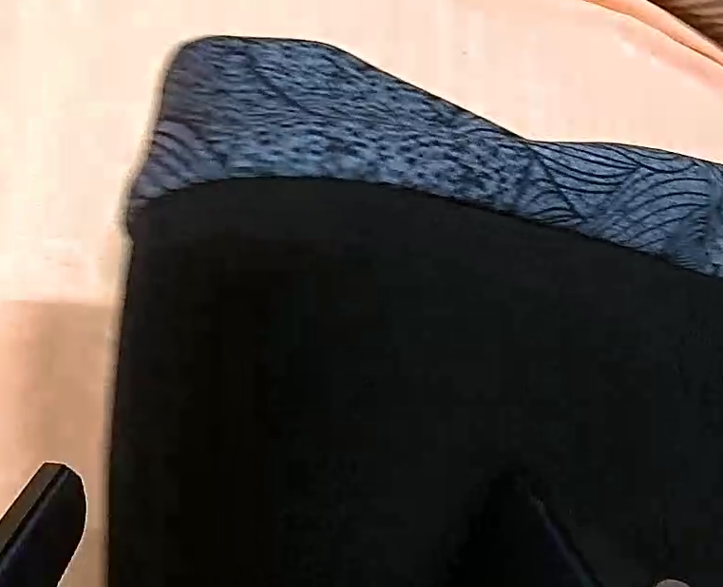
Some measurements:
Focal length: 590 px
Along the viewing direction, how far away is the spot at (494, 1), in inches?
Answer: Roughly 8.5 inches.
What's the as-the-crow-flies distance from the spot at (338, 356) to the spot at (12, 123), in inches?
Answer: I'd say 5.0 inches.
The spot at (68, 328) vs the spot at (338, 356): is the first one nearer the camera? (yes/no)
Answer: no
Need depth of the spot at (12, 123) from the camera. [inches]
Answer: It's 6.1 inches away.
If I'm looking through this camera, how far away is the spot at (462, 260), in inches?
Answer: Close to 5.3 inches.
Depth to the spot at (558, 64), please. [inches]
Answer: I'd say 8.7 inches.
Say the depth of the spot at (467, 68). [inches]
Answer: The camera is 8.2 inches from the spot at (467, 68).
